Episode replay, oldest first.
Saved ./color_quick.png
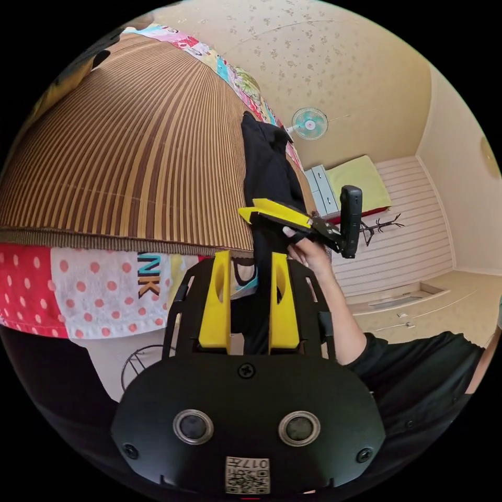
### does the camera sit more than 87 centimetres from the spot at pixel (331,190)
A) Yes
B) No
A

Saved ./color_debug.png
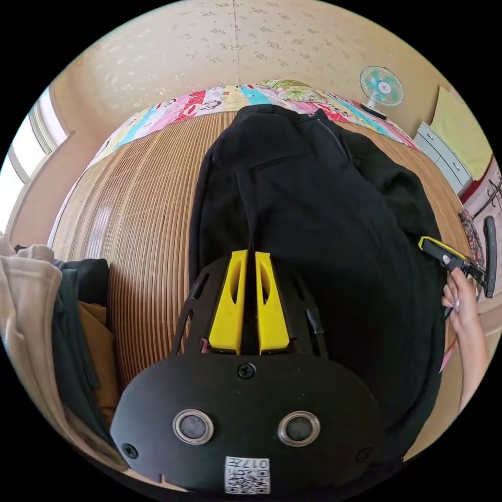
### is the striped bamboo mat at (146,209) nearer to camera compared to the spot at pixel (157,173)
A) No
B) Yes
B

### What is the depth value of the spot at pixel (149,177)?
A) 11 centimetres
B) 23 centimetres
B

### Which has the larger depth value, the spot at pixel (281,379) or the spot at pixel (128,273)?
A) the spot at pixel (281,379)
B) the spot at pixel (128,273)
B

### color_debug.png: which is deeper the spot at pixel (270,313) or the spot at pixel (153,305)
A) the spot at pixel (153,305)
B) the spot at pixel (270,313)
A

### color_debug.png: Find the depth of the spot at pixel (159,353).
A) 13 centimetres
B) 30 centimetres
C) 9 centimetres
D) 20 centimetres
A

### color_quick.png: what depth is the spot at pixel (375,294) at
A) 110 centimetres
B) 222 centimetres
B

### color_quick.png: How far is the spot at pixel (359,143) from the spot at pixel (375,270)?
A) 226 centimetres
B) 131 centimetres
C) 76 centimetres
A

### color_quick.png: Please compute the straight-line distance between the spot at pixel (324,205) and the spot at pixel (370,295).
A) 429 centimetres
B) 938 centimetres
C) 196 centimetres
C

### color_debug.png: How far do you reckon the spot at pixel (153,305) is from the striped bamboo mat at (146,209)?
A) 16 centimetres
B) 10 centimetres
A

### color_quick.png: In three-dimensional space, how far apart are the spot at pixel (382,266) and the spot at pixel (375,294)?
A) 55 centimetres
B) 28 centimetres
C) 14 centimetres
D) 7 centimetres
A

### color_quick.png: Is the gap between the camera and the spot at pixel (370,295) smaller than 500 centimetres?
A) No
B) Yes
B

